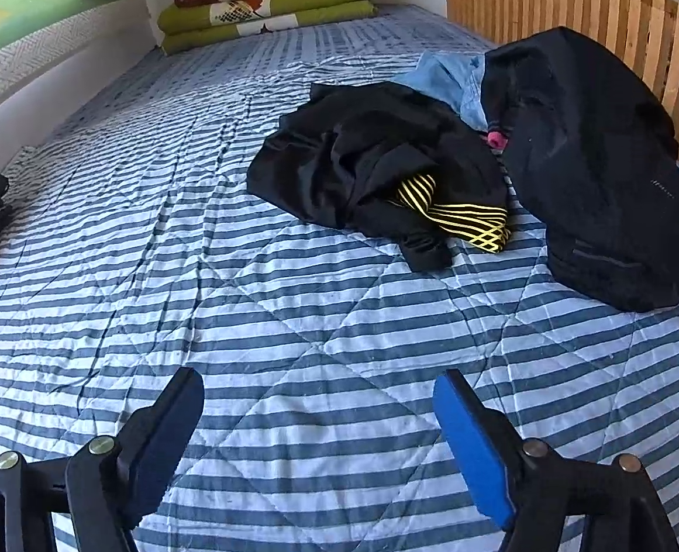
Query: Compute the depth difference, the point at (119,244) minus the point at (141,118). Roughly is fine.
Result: -12 inches
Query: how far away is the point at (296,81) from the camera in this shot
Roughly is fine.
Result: 25 inches
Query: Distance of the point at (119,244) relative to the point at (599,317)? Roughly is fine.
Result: 19 inches
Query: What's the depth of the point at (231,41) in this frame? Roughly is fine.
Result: 46 inches
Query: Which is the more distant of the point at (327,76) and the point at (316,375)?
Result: the point at (327,76)
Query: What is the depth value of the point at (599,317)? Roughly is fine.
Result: 9 inches
